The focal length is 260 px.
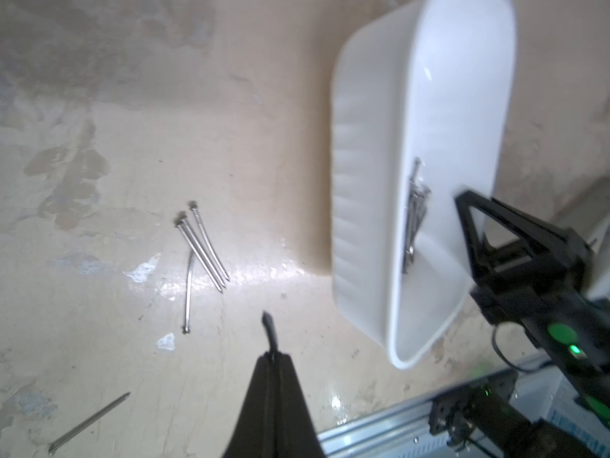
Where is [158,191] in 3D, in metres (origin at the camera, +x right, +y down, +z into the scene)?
(-0.111, -0.027, 0.183)

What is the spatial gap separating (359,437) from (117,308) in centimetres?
36.9

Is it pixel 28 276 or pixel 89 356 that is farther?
pixel 89 356

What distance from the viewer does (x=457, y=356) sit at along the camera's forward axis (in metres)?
0.427

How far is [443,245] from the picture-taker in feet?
0.972

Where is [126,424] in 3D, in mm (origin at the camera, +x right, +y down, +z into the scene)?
(-167, 171, 227)

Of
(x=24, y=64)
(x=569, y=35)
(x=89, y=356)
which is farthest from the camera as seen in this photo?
(x=569, y=35)

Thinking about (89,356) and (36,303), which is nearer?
(36,303)

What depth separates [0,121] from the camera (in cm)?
13.5

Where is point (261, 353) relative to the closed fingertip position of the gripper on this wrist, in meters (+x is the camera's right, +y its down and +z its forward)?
(-0.037, 0.073, 0.172)

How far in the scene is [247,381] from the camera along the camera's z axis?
0.888 ft

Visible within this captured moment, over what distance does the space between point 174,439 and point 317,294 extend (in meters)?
0.200

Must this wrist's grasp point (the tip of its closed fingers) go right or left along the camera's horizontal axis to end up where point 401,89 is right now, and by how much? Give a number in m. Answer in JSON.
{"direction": "right", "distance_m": 0.058}

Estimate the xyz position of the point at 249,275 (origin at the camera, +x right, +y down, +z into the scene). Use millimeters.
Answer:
(-53, 40, 235)

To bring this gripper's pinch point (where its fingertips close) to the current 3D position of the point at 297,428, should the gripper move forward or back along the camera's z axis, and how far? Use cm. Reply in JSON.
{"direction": "back", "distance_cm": 3.2}

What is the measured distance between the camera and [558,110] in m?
0.349

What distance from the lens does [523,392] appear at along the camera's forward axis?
0.557 m

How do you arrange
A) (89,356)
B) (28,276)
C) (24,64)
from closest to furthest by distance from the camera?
(24,64)
(28,276)
(89,356)

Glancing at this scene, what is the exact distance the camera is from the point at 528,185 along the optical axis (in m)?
0.371

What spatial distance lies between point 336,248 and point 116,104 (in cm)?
18.2

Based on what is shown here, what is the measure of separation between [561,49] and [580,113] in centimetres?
10.0

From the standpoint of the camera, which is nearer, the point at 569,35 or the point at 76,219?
the point at 76,219

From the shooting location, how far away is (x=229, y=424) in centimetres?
27.8

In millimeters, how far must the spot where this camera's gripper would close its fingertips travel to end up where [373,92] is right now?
141

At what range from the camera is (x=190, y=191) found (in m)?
0.192

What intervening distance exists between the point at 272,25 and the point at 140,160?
0.134 meters

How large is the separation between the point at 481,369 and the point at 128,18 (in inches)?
24.54
